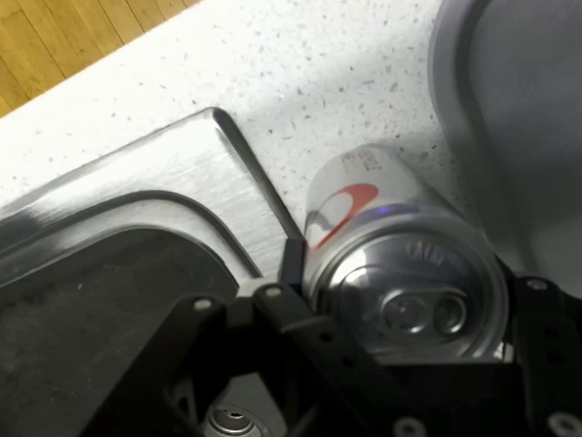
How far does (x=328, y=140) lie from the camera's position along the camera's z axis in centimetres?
21.9

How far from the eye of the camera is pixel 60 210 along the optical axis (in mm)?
245

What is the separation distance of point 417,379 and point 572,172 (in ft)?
0.570

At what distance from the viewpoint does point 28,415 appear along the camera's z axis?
0.491 meters

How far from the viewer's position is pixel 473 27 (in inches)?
7.45

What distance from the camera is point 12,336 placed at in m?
0.448

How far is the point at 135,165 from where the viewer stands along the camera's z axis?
0.755 feet

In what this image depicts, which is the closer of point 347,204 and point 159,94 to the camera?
point 347,204

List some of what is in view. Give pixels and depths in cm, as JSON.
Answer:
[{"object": "steel double sink", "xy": [180, 163], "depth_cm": 22.7}, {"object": "kitchen counter", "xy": [295, 73], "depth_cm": 20.8}, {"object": "gray tray", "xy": [574, 115], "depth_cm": 20.2}, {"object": "silver coke can", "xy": [393, 261], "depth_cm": 12.8}]

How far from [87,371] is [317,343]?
0.452 m

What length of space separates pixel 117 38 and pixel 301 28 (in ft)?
3.284

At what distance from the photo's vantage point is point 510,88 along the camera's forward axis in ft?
0.655

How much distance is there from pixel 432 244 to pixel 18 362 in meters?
0.483

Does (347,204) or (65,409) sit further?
(65,409)

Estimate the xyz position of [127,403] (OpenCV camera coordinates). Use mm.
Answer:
(-31, 35, 84)

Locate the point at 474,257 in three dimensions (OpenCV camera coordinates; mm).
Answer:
(53, 11, 127)

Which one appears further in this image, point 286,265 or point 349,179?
point 349,179

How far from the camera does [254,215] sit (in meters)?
0.235
